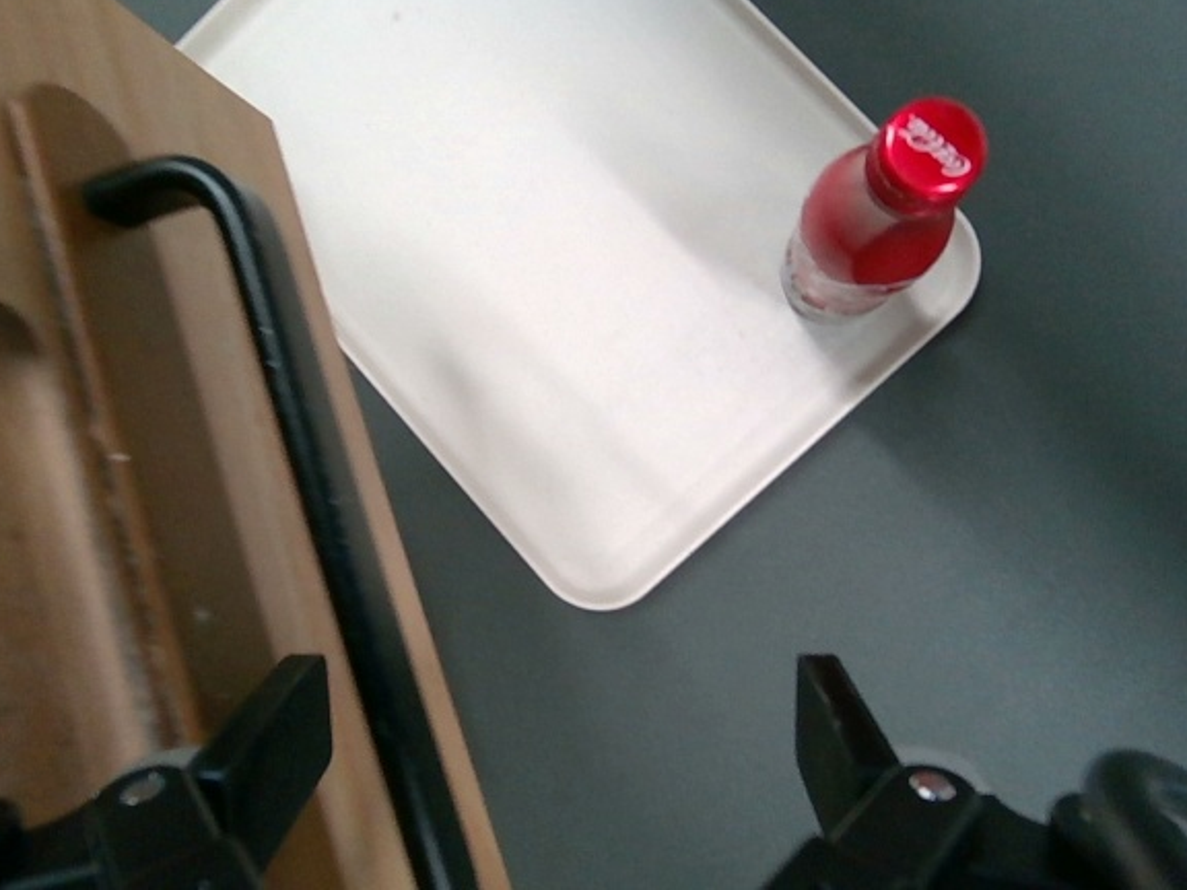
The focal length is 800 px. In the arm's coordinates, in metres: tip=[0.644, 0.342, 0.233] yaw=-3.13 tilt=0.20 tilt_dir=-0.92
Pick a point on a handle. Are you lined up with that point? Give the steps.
Handle: pixel (306, 458)
Spot straight below the gripper: (645, 514)
Error right in the picture ~ -0.051 m
Error up in the picture ~ 0.042 m
Picture right, in the arm's axes = (cos(yaw), sin(yaw)) = (cos(-3.13), sin(-3.13)) = (-1.000, -0.012)
Picture up, in the arm's axes = (-sin(yaw), cos(yaw)) = (0.012, -1.000)
Move = error right * picture right + error up * picture up = -0.051 * (-1.000, -0.012) + 0.042 * (0.012, -1.000) = (0.052, -0.041) m
New position = tip + move = (0.644, 0.342) + (0.052, -0.041) = (0.696, 0.301) m
Distance to move = sqrt(0.052**2 + (-0.041)**2) = 0.066 m
Lined up (within 0.02 m)? 0.066 >= 0.02, so no
